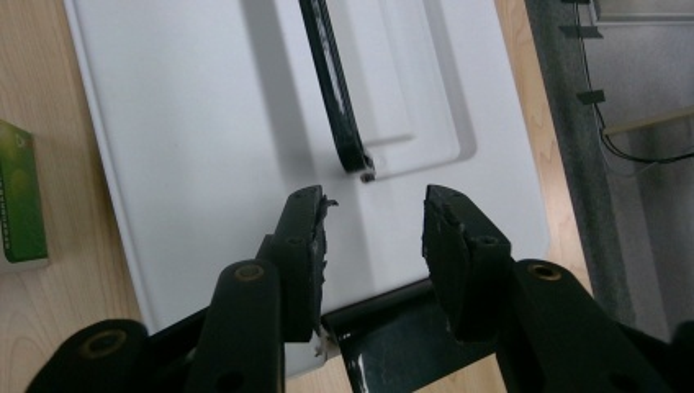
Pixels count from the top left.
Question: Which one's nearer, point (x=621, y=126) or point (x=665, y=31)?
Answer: point (x=621, y=126)

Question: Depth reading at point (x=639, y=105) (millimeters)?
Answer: about 1335 mm

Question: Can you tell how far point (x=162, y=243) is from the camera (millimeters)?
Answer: about 118 mm

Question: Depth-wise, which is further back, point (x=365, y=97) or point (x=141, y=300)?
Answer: point (x=365, y=97)

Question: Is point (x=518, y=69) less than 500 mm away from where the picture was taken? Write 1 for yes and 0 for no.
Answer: 1

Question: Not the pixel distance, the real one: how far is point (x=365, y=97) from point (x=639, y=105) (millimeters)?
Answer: about 1647 mm

